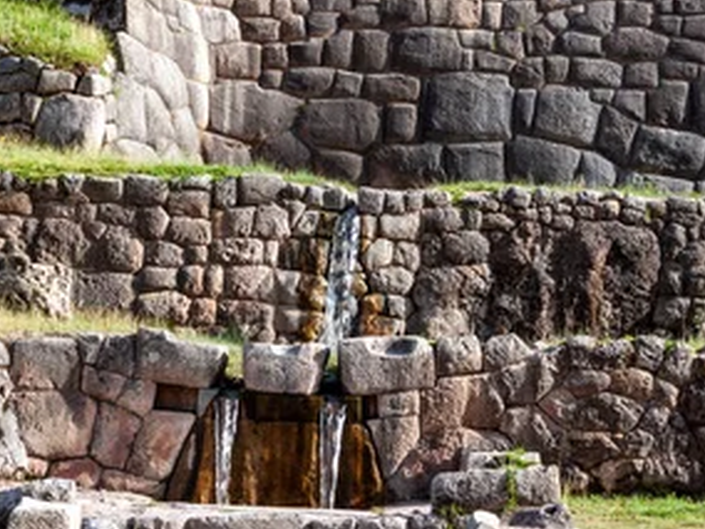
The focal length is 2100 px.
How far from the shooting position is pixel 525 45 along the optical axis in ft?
75.3

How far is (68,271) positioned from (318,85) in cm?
534

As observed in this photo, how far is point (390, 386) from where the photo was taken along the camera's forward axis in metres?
14.9

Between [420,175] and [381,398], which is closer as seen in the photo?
[381,398]

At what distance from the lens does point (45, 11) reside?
71.8 ft

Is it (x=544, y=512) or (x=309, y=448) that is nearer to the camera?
(x=544, y=512)

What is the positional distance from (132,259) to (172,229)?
0.45 meters

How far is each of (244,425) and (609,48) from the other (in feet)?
30.0

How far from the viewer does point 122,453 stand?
1534 centimetres

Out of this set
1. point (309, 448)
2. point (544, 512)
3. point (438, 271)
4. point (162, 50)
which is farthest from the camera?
point (162, 50)

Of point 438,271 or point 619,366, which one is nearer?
point 619,366

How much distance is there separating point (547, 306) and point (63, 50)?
5.67m

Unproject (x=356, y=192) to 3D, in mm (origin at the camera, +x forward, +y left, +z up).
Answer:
(19305, -35, 663)

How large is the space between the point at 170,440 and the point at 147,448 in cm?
18

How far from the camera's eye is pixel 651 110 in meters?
22.7

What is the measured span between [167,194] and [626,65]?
636 centimetres

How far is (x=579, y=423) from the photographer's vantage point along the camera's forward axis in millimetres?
14563

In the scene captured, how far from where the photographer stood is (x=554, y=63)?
22.8 meters

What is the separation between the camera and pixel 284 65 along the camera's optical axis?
76.3 feet

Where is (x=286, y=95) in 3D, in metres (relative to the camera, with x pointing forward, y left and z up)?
(23.12, 0.72, 1.86)

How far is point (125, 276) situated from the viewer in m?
18.7

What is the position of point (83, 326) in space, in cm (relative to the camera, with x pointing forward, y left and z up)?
(1695, 216, -50)

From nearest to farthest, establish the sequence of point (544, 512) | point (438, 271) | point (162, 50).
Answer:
point (544, 512)
point (438, 271)
point (162, 50)
